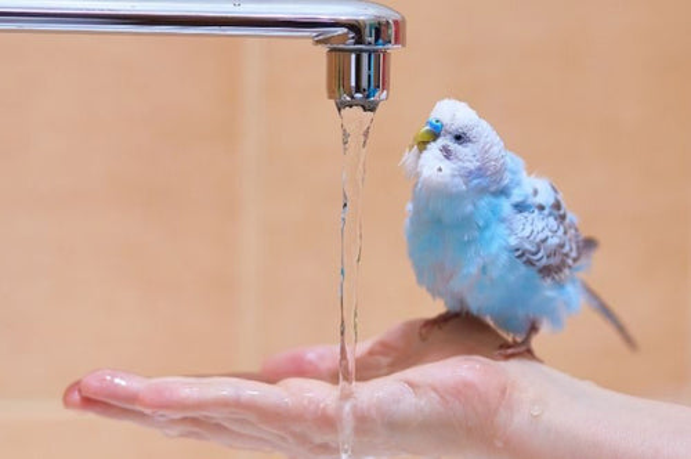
Q1. distance camera the budgie at column 494, row 232
Measure in m. A rough figure will do.
A1. 0.70 m

Q2. What is the distance between the camera and the spot at pixel column 561, row 125 in m? A rough figure will do.
A2. 0.90 m

Q3. The spot at pixel column 505, row 201 — depth in m? A rough figure will do.
A3. 0.70 m

Q4. For the log: distance between the budgie at column 494, row 232 and the spot at pixel column 561, row 125 in m? A rough figure will do.
A4. 0.21 m

